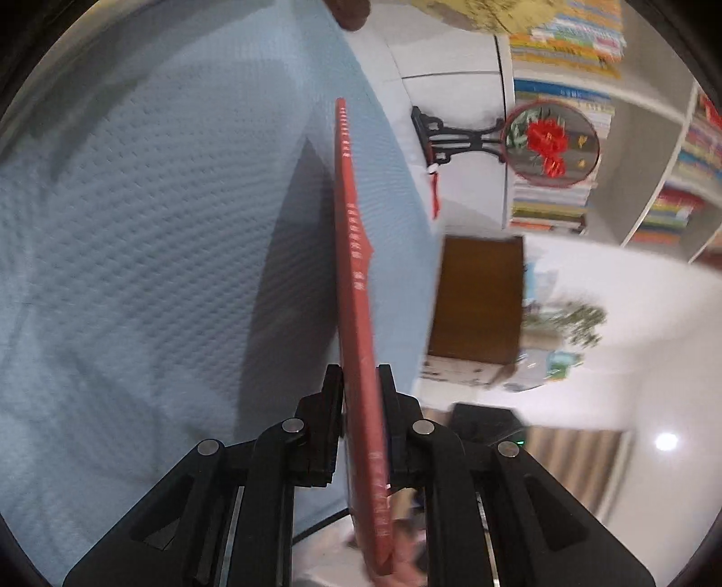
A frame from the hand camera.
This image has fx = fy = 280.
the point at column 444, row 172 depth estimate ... 557 mm
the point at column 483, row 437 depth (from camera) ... 207 mm
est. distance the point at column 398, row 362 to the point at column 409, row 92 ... 463 mm
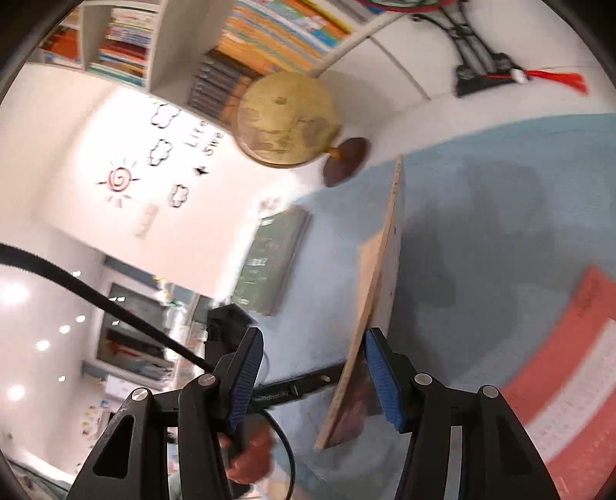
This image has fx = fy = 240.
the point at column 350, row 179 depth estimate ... 424 mm
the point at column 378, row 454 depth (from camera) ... 182 mm
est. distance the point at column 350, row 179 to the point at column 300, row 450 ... 461 mm
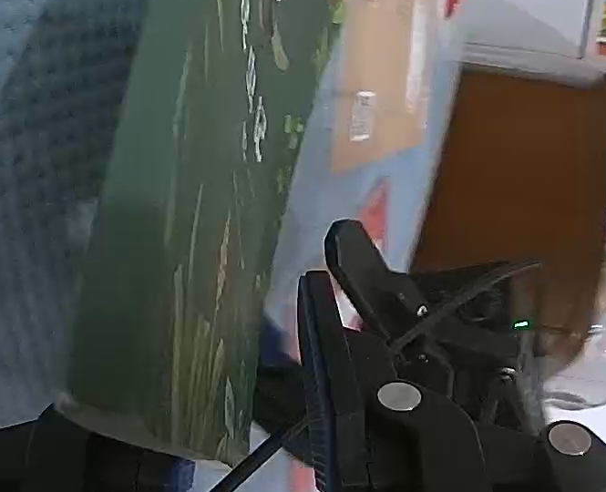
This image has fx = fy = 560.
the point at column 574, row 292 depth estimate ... 644 mm
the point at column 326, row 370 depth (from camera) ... 98 mm
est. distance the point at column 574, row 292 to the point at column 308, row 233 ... 500 mm
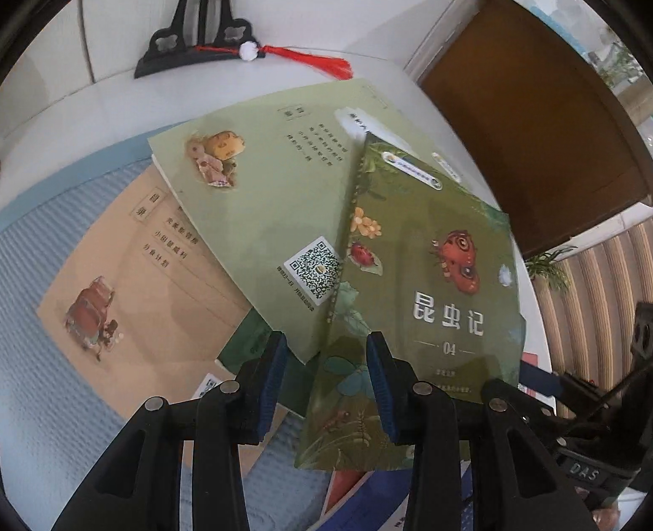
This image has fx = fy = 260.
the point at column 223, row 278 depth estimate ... 133 mm
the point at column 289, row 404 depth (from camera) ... 120 mm
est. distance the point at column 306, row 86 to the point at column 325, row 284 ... 187 mm
